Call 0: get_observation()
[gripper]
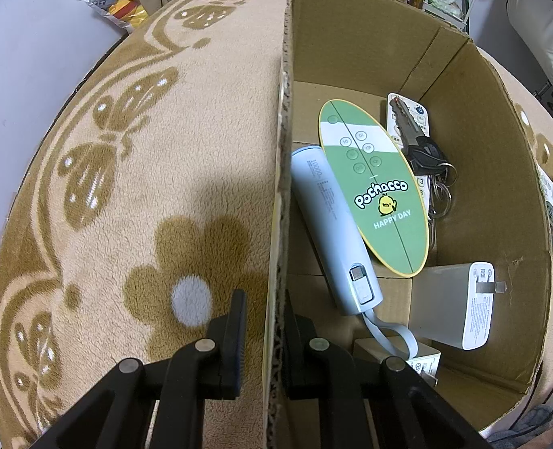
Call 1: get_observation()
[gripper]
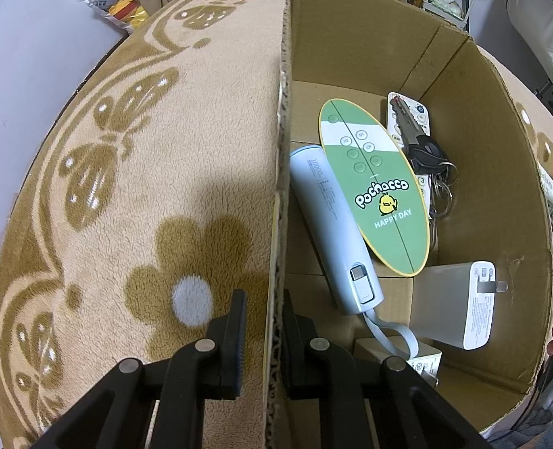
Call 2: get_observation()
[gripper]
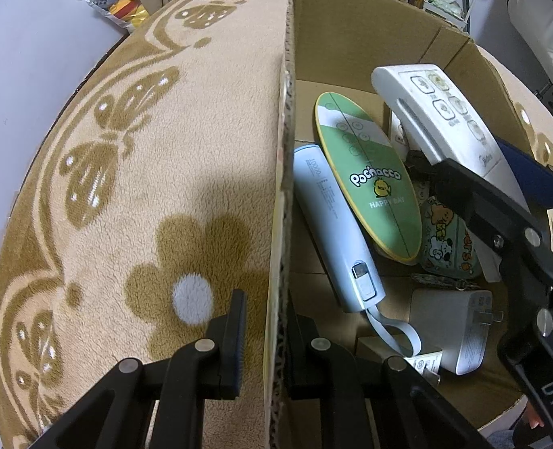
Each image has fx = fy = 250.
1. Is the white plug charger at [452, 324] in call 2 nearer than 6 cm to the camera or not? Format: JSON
{"value": false}
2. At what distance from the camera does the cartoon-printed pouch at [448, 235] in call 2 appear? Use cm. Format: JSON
{"value_cm": 13.1}
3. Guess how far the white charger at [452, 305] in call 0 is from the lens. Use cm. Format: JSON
{"value_cm": 11.6}
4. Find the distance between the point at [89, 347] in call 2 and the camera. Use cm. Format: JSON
{"value_cm": 14.6}
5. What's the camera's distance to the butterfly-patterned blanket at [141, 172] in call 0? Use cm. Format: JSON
{"value_cm": 18.6}
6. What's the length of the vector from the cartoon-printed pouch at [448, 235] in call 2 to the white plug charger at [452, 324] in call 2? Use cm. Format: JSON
{"value_cm": 5.6}
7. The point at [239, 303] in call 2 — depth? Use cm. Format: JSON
{"value_cm": 10.0}
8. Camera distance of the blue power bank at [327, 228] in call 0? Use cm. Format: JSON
{"value_cm": 14.4}
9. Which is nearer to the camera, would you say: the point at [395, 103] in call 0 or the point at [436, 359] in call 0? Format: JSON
{"value": "point at [436, 359] in call 0"}
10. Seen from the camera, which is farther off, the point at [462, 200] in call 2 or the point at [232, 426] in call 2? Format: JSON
{"value": "point at [232, 426] in call 2"}
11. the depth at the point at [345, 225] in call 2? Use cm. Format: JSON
{"value_cm": 14.4}
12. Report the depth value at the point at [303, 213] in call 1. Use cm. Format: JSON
{"value_cm": 15.4}
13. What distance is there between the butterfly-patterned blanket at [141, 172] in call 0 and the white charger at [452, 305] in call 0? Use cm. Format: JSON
{"value_cm": 24.9}
